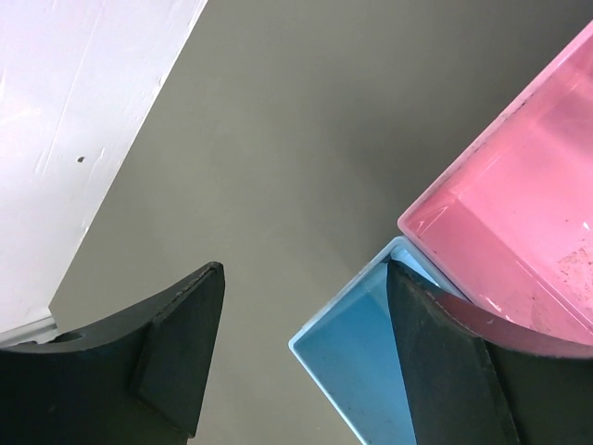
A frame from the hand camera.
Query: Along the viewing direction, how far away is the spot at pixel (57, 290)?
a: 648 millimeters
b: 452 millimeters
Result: b
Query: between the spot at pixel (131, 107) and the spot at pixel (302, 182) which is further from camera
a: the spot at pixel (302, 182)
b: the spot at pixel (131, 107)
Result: b
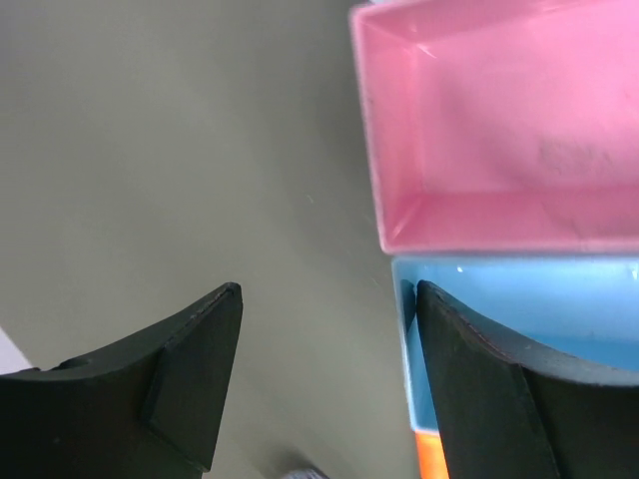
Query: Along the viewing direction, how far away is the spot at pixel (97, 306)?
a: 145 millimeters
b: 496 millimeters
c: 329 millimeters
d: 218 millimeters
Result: c
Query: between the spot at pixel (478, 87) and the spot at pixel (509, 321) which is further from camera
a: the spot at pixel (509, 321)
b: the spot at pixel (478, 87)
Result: a
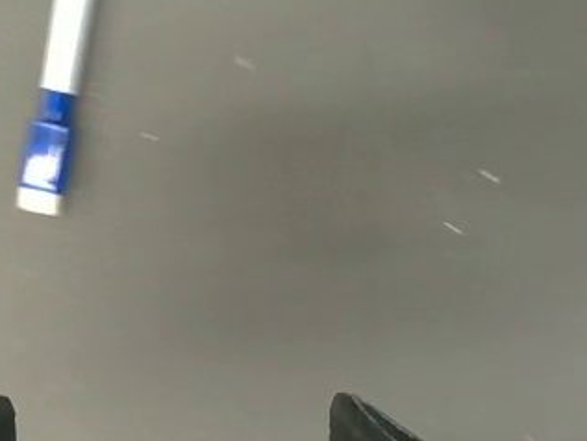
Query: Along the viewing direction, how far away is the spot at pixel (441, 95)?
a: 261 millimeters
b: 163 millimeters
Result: a
